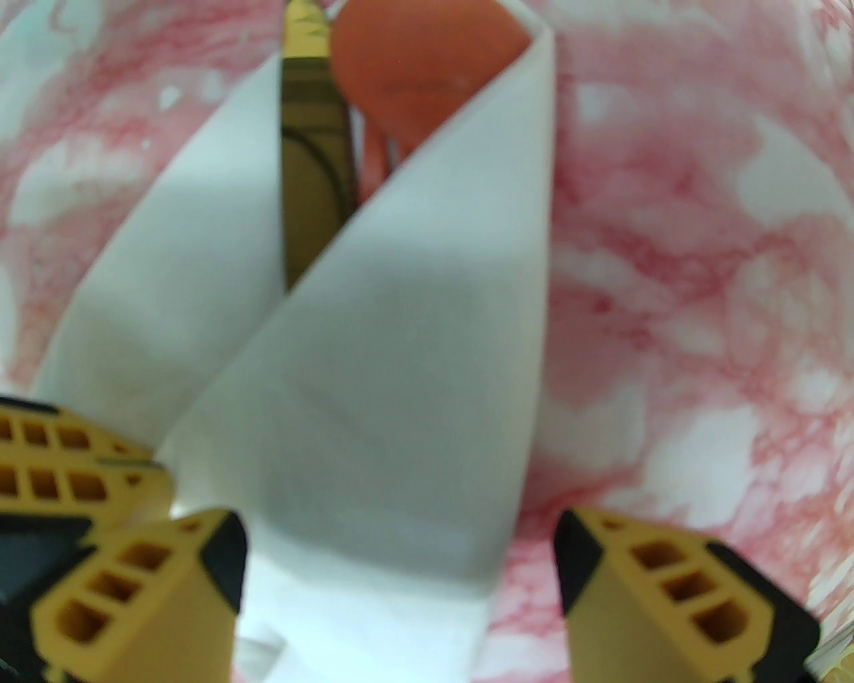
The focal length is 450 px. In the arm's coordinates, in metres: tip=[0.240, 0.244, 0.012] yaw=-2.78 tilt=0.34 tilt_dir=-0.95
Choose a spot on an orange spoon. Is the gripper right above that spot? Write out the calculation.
Orange spoon: at (407, 63)
Going straight down, the gripper lands at: (411, 541)
Error right in the picture ~ 0.000 m
Error up in the picture ~ 0.098 m
Picture right, in the arm's axes = (cos(yaw), sin(yaw)) = (cos(-2.78), sin(-2.78)) = (-0.935, -0.354)
Picture up, in the arm's axes = (-sin(yaw), cos(yaw)) = (0.354, -0.935)
Move = error right * picture right + error up * picture up = 0.000 * (-0.935, -0.354) + 0.098 * (0.354, -0.935) = (0.035, -0.092) m
Target = tip + move = (0.240, 0.244) + (0.035, -0.092) = (0.275, 0.152) m
Distance to move = sqrt(0.035**2 + (-0.092)**2) = 0.098 m
Lined up (within 0.02 m)? 0.098 >= 0.02, so no
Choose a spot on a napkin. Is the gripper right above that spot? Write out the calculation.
Napkin: at (360, 413)
Going straight down, the gripper lands at: (411, 541)
Error right in the picture ~ -0.010 m
Error up in the picture ~ 0.031 m
Picture right, in the arm's axes = (cos(yaw), sin(yaw)) = (cos(-2.78), sin(-2.78)) = (-0.935, -0.354)
Picture up, in the arm's axes = (-sin(yaw), cos(yaw)) = (0.354, -0.935)
Move = error right * picture right + error up * picture up = -0.010 * (-0.935, -0.354) + 0.031 * (0.354, -0.935) = (0.020, -0.025) m
Target = tip + move = (0.240, 0.244) + (0.020, -0.025) = (0.260, 0.219) m
Distance to move = sqrt(0.020**2 + (-0.025)**2) = 0.032 m
Lined up (within 0.02 m)? 0.032 >= 0.02, so no
